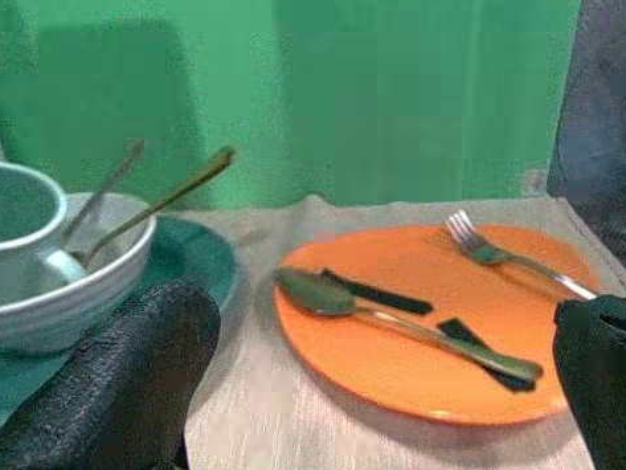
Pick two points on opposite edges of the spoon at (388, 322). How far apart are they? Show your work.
True span ≈ 17.7 cm
Edge pixels: (275, 277), (529, 380)
Span in pixels = √((529 − 275)² + (380 − 277)²) = 274 px
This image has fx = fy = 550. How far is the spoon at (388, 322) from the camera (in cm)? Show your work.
Depth = focal length × true span ÷ span in pixels = 550 × 17.7 ÷ 274 = 35.5 cm
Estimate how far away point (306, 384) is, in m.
0.32
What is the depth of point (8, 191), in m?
0.33
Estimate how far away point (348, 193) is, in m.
0.52
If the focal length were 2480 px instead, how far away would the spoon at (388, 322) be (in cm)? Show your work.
Depth = focal length × true span ÷ span in pixels = 2480 × 17.7 ÷ 274 = 160.2 cm
